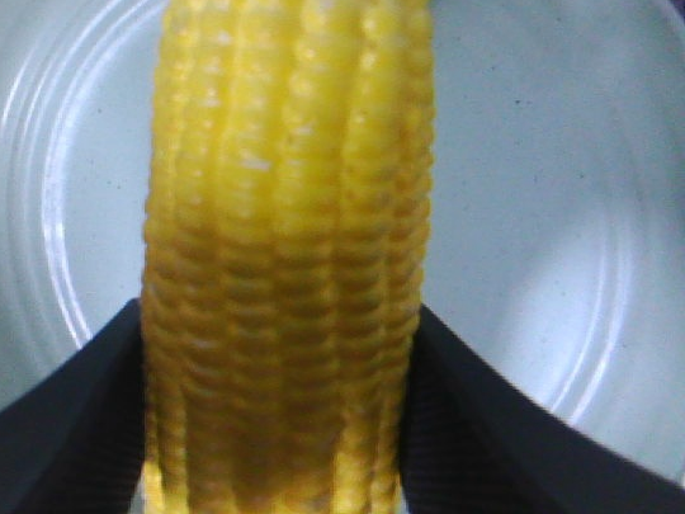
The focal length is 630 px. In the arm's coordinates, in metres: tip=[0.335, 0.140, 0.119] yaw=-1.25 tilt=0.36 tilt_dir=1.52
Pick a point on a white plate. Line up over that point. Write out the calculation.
White plate: pixel (556, 267)
Spot straight below the gripper: (275, 343)
Gap right in the image ≈ 0.051 m
Gap up in the image ≈ 0.008 m
Image right, in the arm's axes = (cos(yaw), sin(yaw)) = (cos(-1.25), sin(-1.25)) = (0.315, -0.949)
Image up, in the arm's axes = (-sin(yaw), cos(yaw)) = (0.949, 0.315)
Move = gap right × image right + gap up × image up = 0.051 × (0.315, -0.949) + 0.008 × (0.949, 0.315) = (0.024, -0.046) m
New position = tip + move = (0.335, 0.140) + (0.024, -0.046) = (0.359, 0.094) m
Length of the move = √(0.024² + (-0.046)²) = 0.052 m
Already lined up (within 0.02 m)? 0.052 ≥ 0.02, so no
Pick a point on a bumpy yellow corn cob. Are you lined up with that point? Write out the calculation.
Bumpy yellow corn cob: pixel (286, 231)
Spot straight below the gripper: (275, 343)
Gap right in the image ≈ 0.009 m
Gap up in the image ≈ 0.032 m
Image right, in the arm's axes = (cos(yaw), sin(yaw)) = (cos(-1.25), sin(-1.25)) = (0.315, -0.949)
Image up, in the arm's axes = (-sin(yaw), cos(yaw)) = (0.949, 0.315)
Move = gap right × image right + gap up × image up = 0.009 × (0.315, -0.949) + 0.032 × (0.949, 0.315) = (0.033, 0.002) m
New position = tip + move = (0.335, 0.140) + (0.033, 0.002) = (0.368, 0.142) m
Length of the move = √(0.033² + 0.002²) = 0.033 m
Lined up (within 0.02 m)? 0.033 ≥ 0.02, so no
